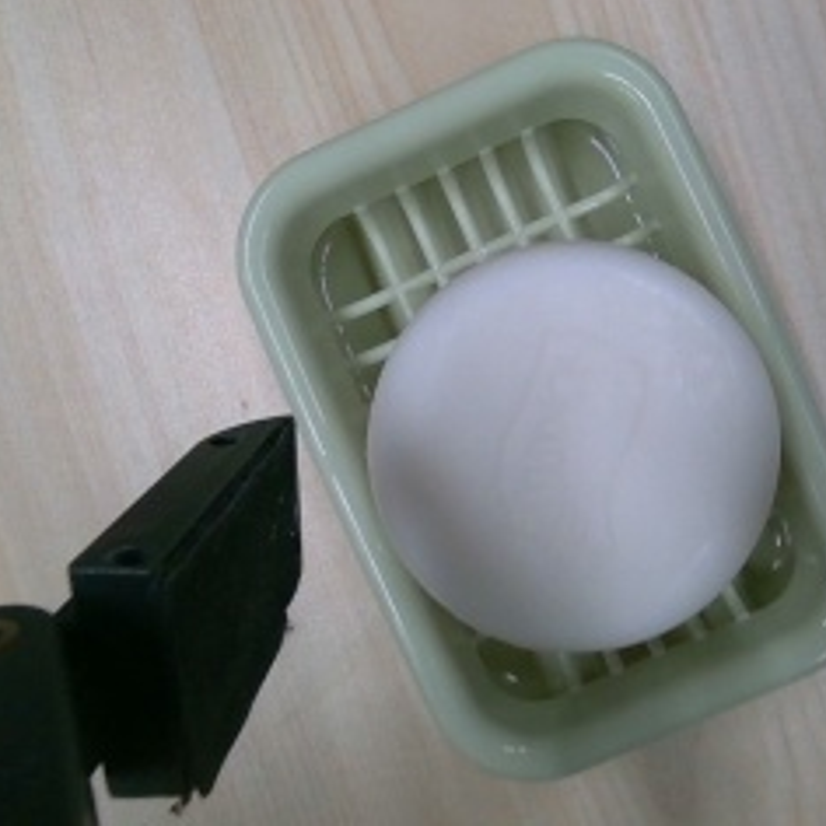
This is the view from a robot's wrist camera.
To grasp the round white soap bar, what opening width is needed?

0.063m

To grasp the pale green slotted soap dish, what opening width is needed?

0.084m

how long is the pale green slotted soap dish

0.121m

